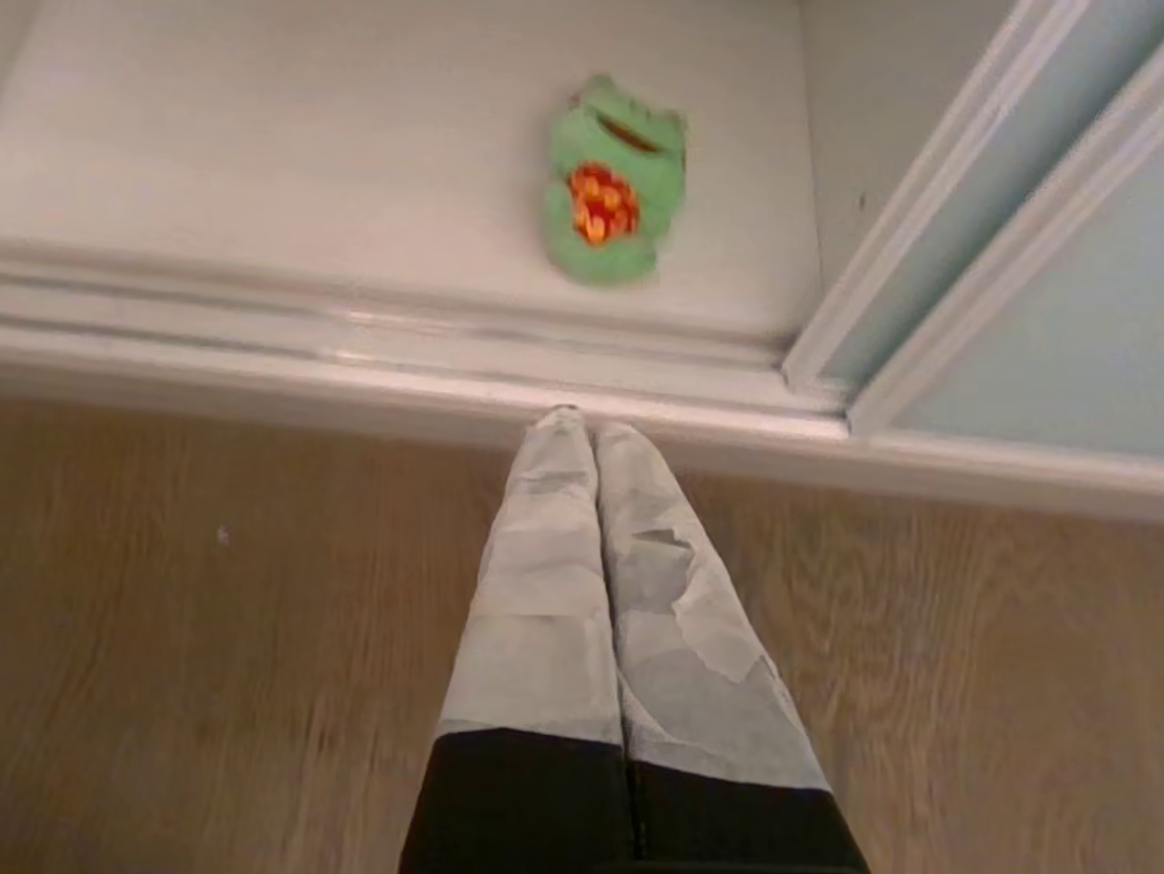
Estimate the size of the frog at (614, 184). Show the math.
Physical span ≈ 16.4 cm
Edge pixels: (603, 284), (626, 90)
Span in pixels = √((626 − 603)² + (284 − 90)²) = 195 px
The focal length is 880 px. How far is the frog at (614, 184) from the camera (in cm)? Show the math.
Depth = focal length × physical span ÷ span in pixels = 880 × 16.4 ÷ 195 = 74.0 cm
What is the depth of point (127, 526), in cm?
71.9
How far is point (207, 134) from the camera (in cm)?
78.0
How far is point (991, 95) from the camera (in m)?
0.45
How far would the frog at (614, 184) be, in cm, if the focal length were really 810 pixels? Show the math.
Depth = focal length × physical span ÷ span in pixels = 810 × 16.4 ÷ 195 = 68.1 cm
